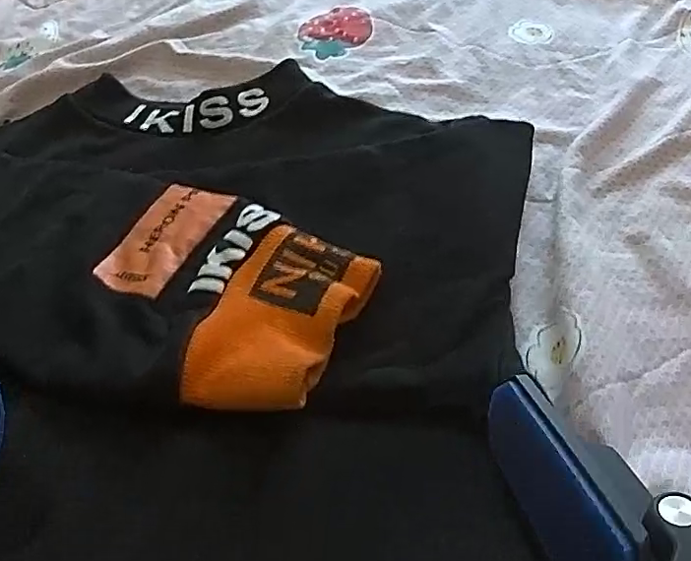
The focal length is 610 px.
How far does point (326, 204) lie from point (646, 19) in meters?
0.31

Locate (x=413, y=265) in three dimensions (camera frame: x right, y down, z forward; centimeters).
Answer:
(2.9, -0.6, 25.7)

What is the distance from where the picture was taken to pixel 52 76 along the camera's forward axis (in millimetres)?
395

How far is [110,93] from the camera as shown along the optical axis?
365mm

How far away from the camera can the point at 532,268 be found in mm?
263

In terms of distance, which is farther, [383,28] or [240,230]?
[383,28]

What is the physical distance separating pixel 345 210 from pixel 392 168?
0.03 m

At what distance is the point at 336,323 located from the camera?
0.23m

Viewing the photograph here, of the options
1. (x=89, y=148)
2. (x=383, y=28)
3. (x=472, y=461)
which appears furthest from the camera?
(x=383, y=28)

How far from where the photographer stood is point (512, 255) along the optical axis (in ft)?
0.83

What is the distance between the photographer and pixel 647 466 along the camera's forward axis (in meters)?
0.19

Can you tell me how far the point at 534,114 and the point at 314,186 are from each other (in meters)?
0.15

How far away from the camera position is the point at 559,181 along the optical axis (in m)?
0.29

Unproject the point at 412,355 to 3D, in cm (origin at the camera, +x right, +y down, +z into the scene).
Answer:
(2.6, 2.9, 22.7)

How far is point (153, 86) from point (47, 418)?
0.27 meters

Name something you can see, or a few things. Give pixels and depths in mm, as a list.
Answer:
- black sweater [213,455]: 206 mm

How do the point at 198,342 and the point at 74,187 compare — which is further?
the point at 74,187

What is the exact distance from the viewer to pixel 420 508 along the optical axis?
190 mm
